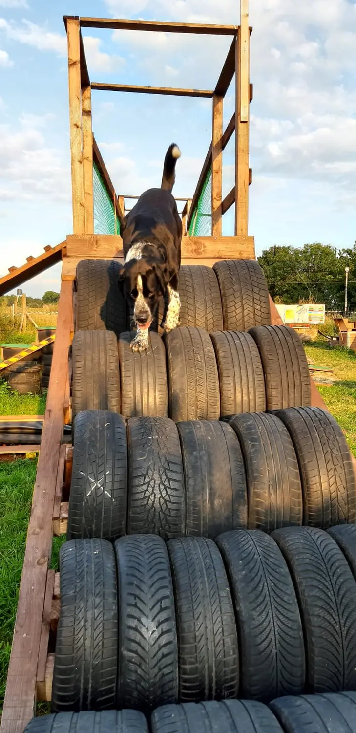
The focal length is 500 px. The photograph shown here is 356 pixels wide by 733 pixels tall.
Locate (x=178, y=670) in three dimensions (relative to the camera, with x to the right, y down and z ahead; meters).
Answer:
(0.00, 1.17, 1.93)

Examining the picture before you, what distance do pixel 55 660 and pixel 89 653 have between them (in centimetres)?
12

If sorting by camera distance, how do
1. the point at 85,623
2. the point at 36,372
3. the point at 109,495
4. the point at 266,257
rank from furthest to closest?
the point at 266,257, the point at 36,372, the point at 109,495, the point at 85,623

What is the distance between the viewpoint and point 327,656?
1996 millimetres

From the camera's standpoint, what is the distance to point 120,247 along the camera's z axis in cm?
573

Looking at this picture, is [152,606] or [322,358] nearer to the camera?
[152,606]

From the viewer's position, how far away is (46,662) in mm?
1959

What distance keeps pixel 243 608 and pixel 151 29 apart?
6492 millimetres

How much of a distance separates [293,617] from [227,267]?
3.41m

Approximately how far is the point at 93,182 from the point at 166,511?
18.0 feet

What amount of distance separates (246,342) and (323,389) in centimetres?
736

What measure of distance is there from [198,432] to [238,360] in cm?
106

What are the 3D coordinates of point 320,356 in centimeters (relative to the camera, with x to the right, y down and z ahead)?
(515, -34, 1823)

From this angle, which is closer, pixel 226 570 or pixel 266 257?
pixel 226 570

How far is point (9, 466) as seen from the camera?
5.91 metres

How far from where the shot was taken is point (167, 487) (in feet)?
8.82

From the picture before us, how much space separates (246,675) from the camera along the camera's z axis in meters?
1.98

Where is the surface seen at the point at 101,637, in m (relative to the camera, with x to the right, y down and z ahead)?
(-0.29, 1.02, 1.90)

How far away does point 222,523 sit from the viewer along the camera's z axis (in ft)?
9.02

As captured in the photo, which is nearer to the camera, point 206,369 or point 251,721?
point 251,721

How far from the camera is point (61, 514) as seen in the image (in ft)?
9.11

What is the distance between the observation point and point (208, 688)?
1.95m

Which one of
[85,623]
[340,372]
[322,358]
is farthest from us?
[322,358]
